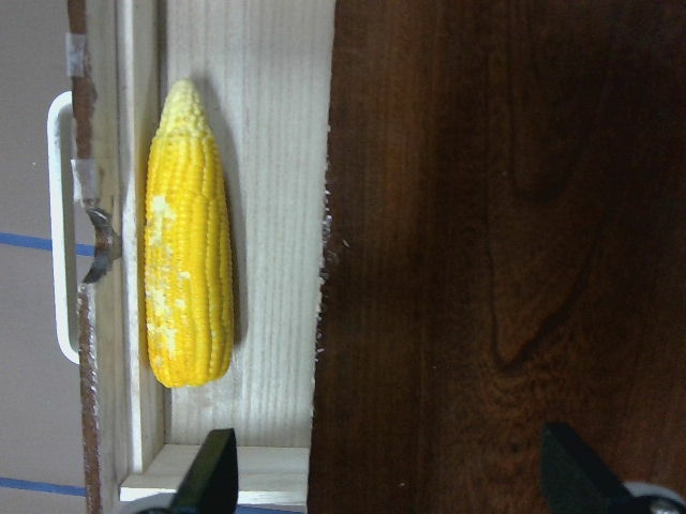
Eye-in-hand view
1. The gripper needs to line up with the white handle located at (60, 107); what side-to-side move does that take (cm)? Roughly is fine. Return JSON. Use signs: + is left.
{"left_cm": 18}
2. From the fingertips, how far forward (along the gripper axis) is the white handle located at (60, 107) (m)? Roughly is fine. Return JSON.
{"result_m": 0.15}
